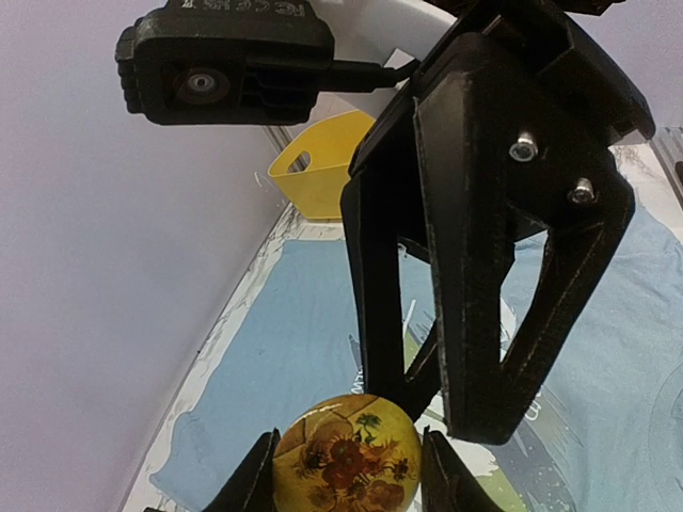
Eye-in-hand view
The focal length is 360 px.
Looking at this photo, what's the depth of the brooch at (348,459)?
[a] 81 millimeters
[b] 116 millimeters
-> a
From where this photo was taken, how far away is point (88,205)?
[a] 419 millimeters
[b] 215 millimeters
-> a
the depth at point (131,124)?
[a] 239 millimeters
[b] 61 millimeters
[c] 121 millimeters
[d] 474 millimeters
-> d
Depth of point (567,123) from the viewer?
[a] 8 millimeters
[b] 16 millimeters
[c] 68 millimeters
[d] 33 millimeters
-> c
What's the depth to point (48,308)?
[a] 182 millimeters
[b] 364 millimeters
[c] 91 millimeters
-> b
Looking at this photo, what's the depth of point (435,468)?
[a] 37 millimeters
[b] 18 millimeters
[c] 73 millimeters
-> c
Is point (178,146) less than 200 millimeters out from the lens?
[a] No
[b] Yes
-> a
